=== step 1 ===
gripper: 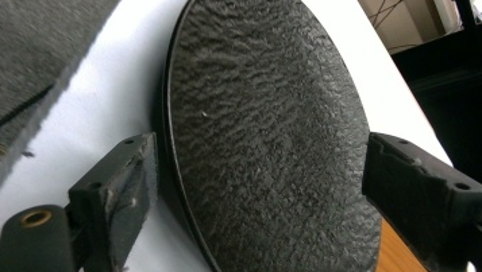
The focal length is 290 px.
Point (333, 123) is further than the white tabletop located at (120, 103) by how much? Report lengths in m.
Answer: 0.107
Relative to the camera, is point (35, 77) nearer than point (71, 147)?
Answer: nope
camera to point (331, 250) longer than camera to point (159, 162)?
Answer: yep
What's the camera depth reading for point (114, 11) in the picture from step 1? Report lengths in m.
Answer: 0.123
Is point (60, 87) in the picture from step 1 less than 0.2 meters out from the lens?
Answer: yep
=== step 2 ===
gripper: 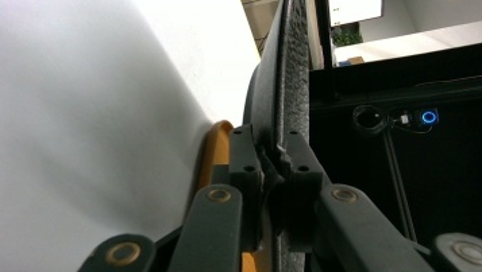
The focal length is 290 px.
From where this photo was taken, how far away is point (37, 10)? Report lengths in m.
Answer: 0.124
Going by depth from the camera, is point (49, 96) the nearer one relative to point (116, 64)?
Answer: yep
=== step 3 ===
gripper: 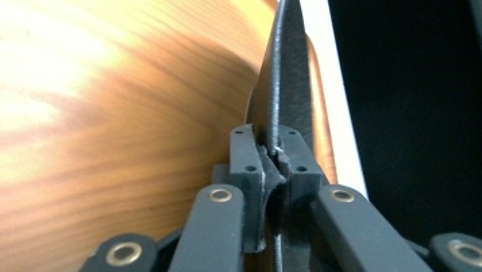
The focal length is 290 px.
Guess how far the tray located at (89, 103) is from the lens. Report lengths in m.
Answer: 0.113
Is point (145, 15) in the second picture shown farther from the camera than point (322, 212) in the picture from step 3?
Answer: yep
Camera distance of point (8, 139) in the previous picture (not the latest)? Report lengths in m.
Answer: 0.108
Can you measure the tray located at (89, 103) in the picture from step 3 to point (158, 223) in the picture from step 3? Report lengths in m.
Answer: 0.061
